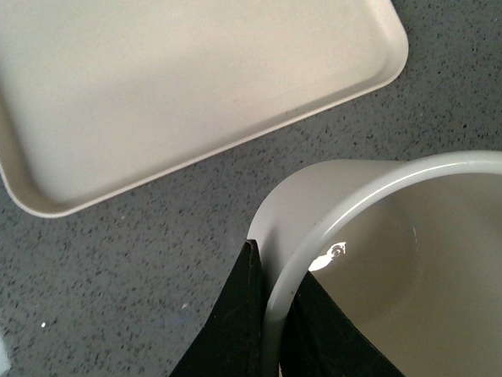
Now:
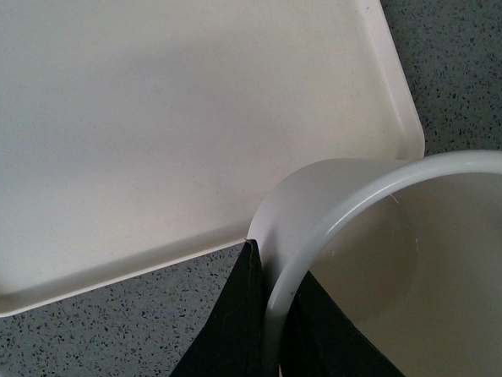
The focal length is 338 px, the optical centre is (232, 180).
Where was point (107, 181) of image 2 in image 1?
[139, 100]
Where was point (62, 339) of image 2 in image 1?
[111, 238]
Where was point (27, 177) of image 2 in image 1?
[70, 103]
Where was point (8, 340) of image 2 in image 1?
[65, 244]
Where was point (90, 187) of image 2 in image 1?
[125, 106]
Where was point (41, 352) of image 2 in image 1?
[94, 250]
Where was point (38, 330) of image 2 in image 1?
[90, 232]
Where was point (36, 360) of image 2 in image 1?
[91, 258]
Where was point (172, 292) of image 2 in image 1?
[204, 190]
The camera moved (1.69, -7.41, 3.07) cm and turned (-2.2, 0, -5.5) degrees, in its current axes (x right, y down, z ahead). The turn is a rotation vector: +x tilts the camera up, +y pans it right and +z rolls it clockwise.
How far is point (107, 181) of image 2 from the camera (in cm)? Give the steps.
Match in image 1: (139, 100)
Lens distortion: small
With the camera's turn undone = (139, 100) rotated by (2.2, 0, 5.5) degrees = (147, 78)
Parallax in y = 78 − 181 = -103 px
Pixels from centre = 78 − 180 = -102 px
Depth = (focal length × move down − pixels from centre × move ahead) / parallax = (338 × (-7.41) − (-102) × 3.07) / (-103) = (-2504.58 − (-313.14)) / (-103) = -2191.44 / (-103) = 21.3 cm
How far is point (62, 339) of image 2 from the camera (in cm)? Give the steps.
Match in image 1: (111, 238)
Lens distortion: small
With the camera's turn undone = (111, 238) rotated by (2.2, 0, 5.5) degrees = (107, 213)
Parallax in y = 213 − 339 = -126 px
Pixels from centre = 213 − 180 = 33 px
Depth = (focal length × move down − pixels from centre × move ahead) / parallax = (338 × (-7.41) − 33 × 3.07) / (-126) = (-2504.58 − 101.31) / (-126) = -2605.89 / (-126) = 20.7 cm
